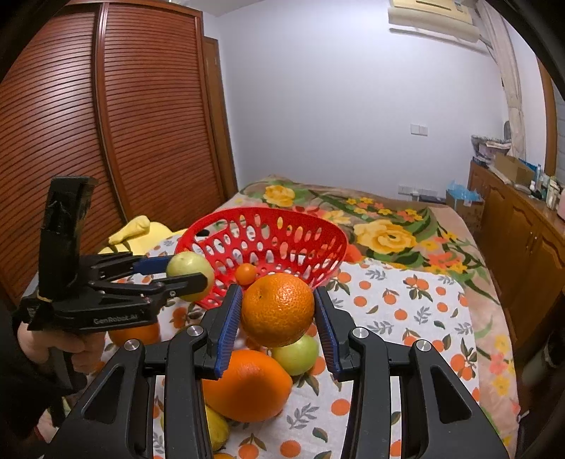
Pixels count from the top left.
Report the depth value at the point at column 229, row 355. Measure in centimeters.

8.0 cm, roughly.

Measure the point at column 215, row 353 to the point at column 324, row 63, straight line. Measure in centimeters.

My estimate is 219.3 cm.

Estimate how far from the lens the point at column 215, row 353 is. Measure in centimeters.

Roughly 7.0 cm from the viewpoint.

